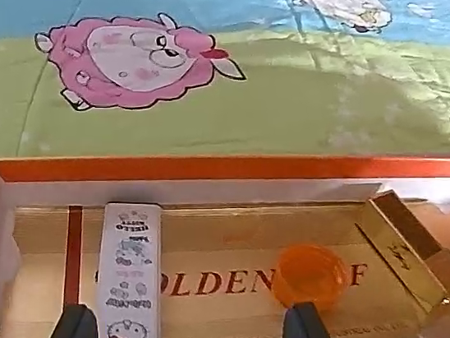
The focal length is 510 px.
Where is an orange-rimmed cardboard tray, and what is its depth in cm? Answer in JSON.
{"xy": [247, 169], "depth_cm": 22.2}
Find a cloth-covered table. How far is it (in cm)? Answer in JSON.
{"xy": [199, 71], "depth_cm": 31.3}
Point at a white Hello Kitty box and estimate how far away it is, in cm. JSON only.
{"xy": [130, 289], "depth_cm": 18.8}
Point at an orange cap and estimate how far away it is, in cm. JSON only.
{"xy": [312, 275], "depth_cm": 21.0}
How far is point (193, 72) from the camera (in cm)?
31.1
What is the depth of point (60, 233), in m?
0.22
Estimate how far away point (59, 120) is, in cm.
27.2
